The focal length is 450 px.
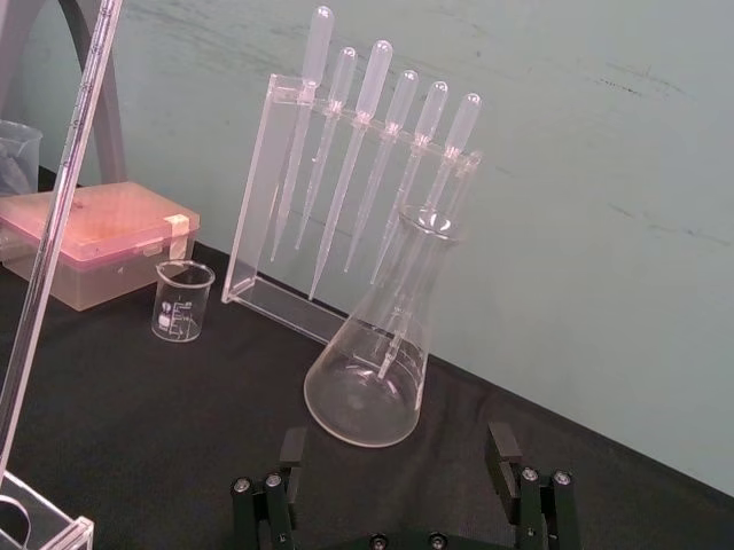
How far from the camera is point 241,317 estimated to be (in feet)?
1.249

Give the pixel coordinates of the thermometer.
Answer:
(63, 219)

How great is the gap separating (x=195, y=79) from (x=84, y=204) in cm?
43.7

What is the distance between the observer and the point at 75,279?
0.313 metres

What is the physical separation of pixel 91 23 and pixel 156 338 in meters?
0.238

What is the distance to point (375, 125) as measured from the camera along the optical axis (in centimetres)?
32.9

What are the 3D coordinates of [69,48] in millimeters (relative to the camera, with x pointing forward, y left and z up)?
(779, 526, 407)

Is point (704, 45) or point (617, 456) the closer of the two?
point (617, 456)

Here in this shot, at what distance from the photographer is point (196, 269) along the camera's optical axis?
0.340m

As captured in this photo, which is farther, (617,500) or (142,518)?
(617,500)

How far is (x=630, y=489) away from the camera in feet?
1.145

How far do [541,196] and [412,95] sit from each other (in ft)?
1.085

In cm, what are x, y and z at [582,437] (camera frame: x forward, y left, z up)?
(39.0, -18.3, -13.5)

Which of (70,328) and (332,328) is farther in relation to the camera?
(332,328)

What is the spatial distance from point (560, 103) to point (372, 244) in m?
0.297

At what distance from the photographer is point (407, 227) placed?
0.859ft

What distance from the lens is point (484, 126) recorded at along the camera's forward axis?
1.905 ft

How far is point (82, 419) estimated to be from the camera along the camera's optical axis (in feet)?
0.825
